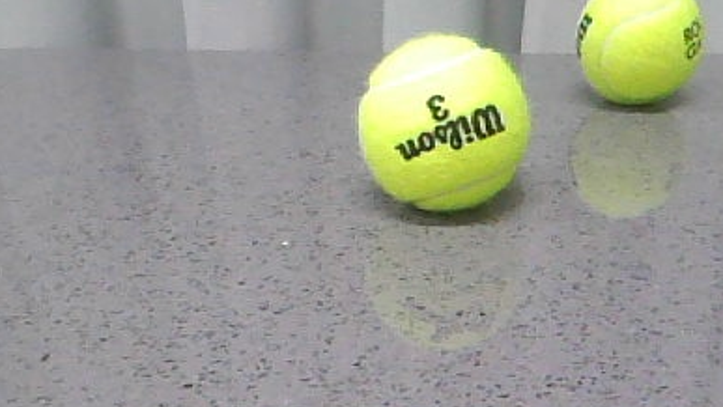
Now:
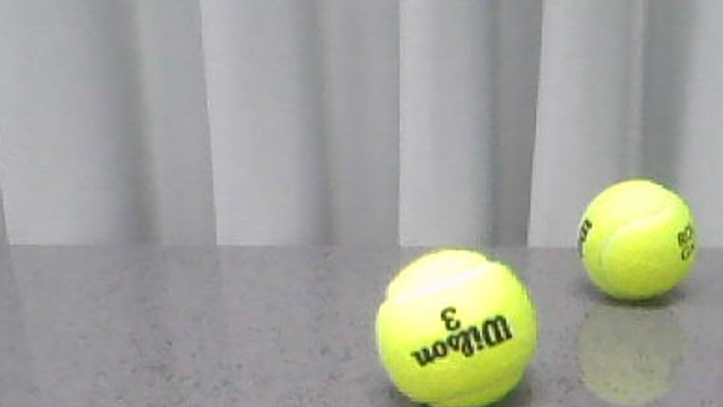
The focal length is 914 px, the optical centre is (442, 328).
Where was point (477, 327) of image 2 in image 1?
[466, 117]
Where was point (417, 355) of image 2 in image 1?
[402, 148]
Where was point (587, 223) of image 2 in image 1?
[587, 18]
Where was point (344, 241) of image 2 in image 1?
[325, 47]
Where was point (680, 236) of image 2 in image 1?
[687, 32]
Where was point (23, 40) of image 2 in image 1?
out of view
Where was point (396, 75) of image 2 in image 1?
out of view
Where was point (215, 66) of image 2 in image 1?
out of view
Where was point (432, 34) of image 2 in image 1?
out of view
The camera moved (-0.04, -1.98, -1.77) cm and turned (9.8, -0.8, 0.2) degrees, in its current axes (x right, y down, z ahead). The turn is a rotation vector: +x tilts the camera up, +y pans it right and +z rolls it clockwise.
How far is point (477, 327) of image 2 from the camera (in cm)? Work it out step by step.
In image 1: (466, 117)
Lens distortion: small
With the camera's turn undone = (466, 117) rotated by (-9.8, 0.8, -0.2) degrees = (478, 277)
Disparity in y = 277 - 327 = -50 px
Pixels from centre = 277 - 328 = -51 px
Depth = (focal length * move down - pixels from centre * move ahead) / disparity = (914 * (-1.98) - (-51) * (-1.77)) / (-50) = (-1809.72 - 90.27) / (-50) = -1899.99 / (-50) = 38.0 cm
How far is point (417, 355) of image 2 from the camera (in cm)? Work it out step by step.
In image 1: (402, 148)
Lens distortion: small
With the camera's turn undone = (402, 148) rotated by (-9.8, 0.8, -0.2) degrees = (415, 307)
Disparity in y = 307 - 355 = -48 px
Pixels from centre = 307 - 328 = -21 px
Depth = (focal length * move down - pixels from centre * move ahead) / disparity = (914 * (-1.98) - (-21) * (-1.77)) / (-48) = (-1809.72 - 37.17) / (-48) = -1846.89 / (-48) = 38.5 cm
